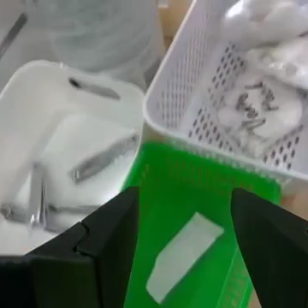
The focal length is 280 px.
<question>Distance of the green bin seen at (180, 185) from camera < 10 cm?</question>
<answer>nope</answer>
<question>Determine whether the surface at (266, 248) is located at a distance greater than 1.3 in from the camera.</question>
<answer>yep</answer>
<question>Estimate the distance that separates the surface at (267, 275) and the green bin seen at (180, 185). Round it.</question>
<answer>19 cm</answer>
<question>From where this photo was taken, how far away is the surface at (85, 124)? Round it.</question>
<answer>32 cm</answer>
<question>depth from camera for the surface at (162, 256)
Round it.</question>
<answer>25 cm</answer>
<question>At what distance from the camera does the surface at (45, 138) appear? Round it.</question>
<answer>32 cm</answer>
